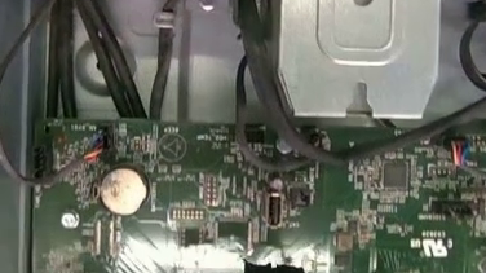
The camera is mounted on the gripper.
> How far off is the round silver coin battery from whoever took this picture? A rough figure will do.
22 centimeters
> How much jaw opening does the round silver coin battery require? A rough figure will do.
2 centimeters
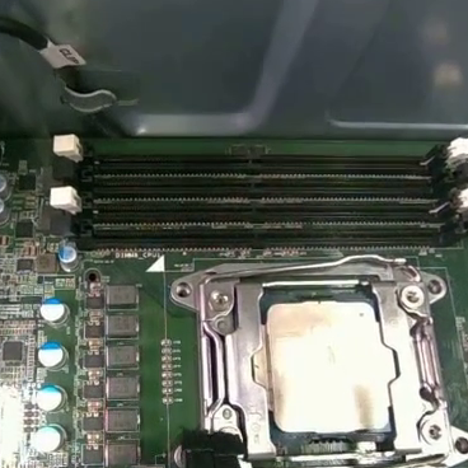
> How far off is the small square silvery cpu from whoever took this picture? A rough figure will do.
17 centimeters
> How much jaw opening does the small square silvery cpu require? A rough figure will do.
5 centimeters
